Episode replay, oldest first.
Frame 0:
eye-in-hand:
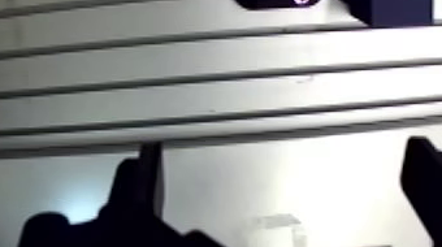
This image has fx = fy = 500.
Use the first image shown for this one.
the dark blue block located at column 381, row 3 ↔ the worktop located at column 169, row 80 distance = 0.256 meters.
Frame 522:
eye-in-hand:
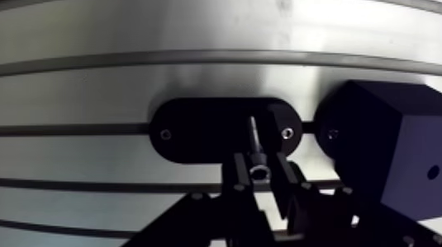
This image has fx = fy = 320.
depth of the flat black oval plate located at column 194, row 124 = 0.206 meters.
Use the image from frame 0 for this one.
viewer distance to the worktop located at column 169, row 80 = 0.581 meters.
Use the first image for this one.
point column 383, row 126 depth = 0.610 meters.
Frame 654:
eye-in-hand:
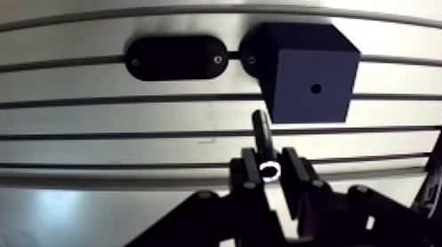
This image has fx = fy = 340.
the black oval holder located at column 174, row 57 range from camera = 0.326 meters.
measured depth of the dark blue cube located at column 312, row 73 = 0.283 meters.
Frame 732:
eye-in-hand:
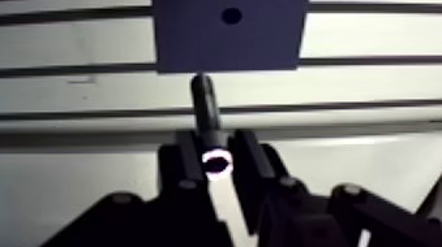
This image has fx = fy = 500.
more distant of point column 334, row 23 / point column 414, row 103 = Point column 414, row 103.
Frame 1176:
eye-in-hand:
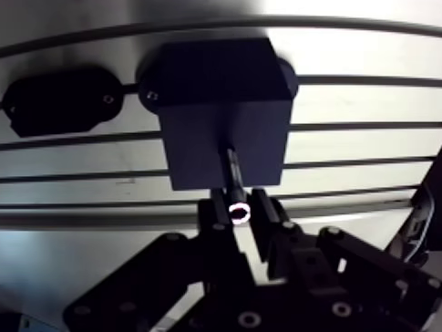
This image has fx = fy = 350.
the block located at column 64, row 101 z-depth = 0.239 meters.
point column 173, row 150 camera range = 0.208 meters.
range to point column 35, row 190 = 0.340 meters.
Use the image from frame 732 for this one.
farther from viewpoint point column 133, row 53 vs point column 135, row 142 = Point column 135, row 142.
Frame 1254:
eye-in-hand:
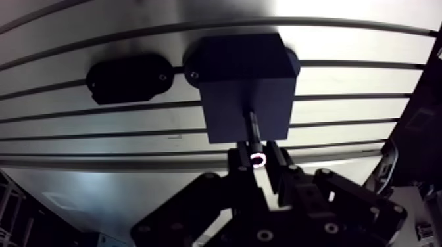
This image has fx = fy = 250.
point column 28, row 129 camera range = 0.344 meters.
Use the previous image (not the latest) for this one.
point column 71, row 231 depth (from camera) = 0.382 meters.
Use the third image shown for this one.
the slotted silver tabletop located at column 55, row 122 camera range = 0.378 meters.
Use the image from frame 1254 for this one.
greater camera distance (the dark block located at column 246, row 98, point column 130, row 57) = Point column 130, row 57.
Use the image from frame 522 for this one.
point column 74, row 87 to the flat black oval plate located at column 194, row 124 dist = 0.088 meters.
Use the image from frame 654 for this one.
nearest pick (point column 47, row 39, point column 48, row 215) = Point column 47, row 39.
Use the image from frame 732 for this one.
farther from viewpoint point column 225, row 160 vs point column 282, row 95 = Point column 282, row 95.
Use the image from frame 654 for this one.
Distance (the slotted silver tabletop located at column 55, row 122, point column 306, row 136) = 0.307 meters.
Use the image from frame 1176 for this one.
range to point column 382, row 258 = 0.119 meters.
